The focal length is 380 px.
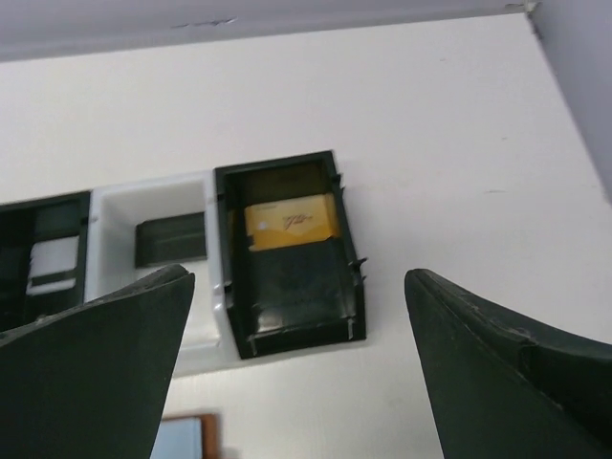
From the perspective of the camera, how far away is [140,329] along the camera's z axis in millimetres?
103

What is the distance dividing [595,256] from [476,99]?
0.234 meters

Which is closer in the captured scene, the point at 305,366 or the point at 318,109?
the point at 305,366

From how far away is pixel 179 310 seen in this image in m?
0.134

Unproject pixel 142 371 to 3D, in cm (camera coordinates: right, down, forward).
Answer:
(-4.5, 4.0, 10.4)

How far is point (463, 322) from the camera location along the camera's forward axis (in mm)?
96

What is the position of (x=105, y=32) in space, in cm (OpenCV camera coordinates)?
(-29.6, -29.1, 55.6)

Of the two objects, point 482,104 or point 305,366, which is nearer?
point 305,366

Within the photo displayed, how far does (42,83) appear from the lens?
52.8 cm

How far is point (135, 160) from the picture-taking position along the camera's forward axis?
1.544 feet

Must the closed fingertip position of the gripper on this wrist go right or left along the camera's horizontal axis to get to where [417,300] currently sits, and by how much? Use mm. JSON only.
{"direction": "right", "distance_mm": 43}

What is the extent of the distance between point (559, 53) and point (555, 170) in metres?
0.203

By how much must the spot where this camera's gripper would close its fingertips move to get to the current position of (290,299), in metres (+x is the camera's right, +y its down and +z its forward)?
(-0.011, 0.057, 0.240)

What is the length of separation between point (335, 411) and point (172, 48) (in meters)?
0.526

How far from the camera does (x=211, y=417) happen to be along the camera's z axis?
1.166 feet

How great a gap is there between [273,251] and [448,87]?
32.2 cm

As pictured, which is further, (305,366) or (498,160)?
(498,160)

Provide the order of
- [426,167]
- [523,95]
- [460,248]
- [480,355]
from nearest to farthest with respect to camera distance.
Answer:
[480,355], [460,248], [426,167], [523,95]

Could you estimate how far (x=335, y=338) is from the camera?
1.134ft

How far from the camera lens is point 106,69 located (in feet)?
1.753

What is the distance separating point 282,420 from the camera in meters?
0.353

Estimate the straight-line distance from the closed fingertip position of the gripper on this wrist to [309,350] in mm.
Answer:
250

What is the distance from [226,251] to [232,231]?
2.6 cm

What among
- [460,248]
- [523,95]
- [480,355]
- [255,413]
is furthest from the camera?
[523,95]

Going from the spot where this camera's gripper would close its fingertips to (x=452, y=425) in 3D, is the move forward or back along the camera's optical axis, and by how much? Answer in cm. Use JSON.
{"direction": "back", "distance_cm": 4.7}

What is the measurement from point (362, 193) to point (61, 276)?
13.70 inches

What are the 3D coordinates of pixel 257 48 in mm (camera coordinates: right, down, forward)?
(-66, -258, 540)
